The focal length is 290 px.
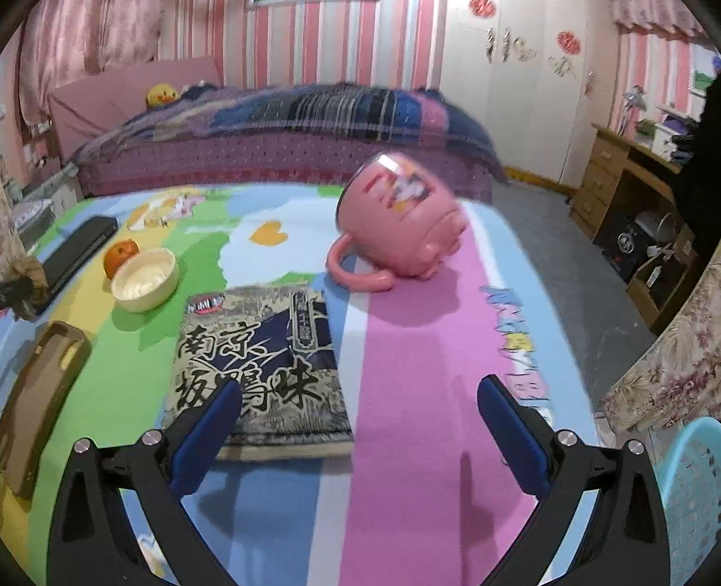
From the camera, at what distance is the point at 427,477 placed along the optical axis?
111 millimetres

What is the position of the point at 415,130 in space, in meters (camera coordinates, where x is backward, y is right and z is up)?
(-0.779, 0.171, 0.501)

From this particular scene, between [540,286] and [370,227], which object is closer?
[370,227]

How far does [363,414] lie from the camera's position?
135 millimetres

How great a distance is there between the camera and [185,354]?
0.445 ft

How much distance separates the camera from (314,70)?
2150mm

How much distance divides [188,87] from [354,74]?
5.075 ft

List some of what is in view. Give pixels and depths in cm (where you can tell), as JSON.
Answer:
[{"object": "light blue basket", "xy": [699, 492]}, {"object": "tipped pink mug", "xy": [399, 229], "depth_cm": 17.6}, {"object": "dark printed snack packet", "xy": [259, 356], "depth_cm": 14.1}, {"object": "brown phone case", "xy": [39, 398]}]

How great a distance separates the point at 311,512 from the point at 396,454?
0.158 ft

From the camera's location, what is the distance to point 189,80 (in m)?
1.742

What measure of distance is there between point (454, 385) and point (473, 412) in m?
0.019

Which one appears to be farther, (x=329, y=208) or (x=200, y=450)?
(x=329, y=208)

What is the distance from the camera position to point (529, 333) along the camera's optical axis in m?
0.176

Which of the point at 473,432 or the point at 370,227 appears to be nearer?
the point at 473,432

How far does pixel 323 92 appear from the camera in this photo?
94.6cm

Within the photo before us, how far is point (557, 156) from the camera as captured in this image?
1814 mm

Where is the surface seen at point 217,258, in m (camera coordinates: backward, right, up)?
(-0.218, -0.119, 0.029)

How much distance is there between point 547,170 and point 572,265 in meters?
1.290
